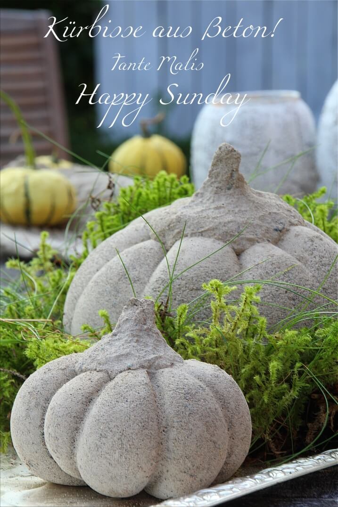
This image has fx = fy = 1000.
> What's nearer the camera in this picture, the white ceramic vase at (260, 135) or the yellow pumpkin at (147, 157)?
The white ceramic vase
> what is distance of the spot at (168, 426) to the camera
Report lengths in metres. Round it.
Roughly 0.49 m
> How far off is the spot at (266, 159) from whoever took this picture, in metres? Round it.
Roughly 0.87 m
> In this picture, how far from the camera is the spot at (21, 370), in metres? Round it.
Roughly 0.61 m
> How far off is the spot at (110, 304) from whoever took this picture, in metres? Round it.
Roughly 0.59 m
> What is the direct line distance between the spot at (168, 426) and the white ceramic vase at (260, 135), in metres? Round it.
Roughly 0.43 m
